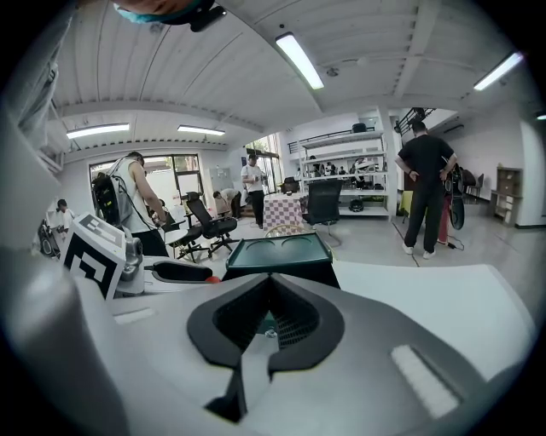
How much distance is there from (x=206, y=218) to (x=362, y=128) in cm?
360.3

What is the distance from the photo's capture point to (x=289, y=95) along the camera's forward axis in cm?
223.5

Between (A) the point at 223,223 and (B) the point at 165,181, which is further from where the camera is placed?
(B) the point at 165,181

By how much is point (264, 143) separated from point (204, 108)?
3.647 m

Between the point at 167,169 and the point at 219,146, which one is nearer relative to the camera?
the point at 167,169

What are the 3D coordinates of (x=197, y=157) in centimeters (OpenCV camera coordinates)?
(-283.7, -210.7, 440.4)

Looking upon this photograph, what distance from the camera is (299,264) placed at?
0.270 meters

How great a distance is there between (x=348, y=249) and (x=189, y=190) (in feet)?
16.697

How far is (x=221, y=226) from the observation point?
2.046 m

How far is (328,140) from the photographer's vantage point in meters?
2.565

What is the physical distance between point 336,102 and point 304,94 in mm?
968

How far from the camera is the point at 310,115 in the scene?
9.702 feet

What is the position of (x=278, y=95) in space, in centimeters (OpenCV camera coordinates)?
(16.5, -251.0, 221.9)

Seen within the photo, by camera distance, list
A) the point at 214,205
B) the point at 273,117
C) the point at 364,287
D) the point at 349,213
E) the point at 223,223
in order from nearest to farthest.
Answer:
the point at 364,287 → the point at 223,223 → the point at 349,213 → the point at 273,117 → the point at 214,205

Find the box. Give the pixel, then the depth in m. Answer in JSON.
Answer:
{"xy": [277, 250], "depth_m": 0.336}

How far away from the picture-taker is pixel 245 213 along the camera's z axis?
4.325 m

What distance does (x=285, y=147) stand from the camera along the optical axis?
18.548 feet

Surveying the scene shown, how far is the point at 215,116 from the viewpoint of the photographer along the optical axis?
2492 mm
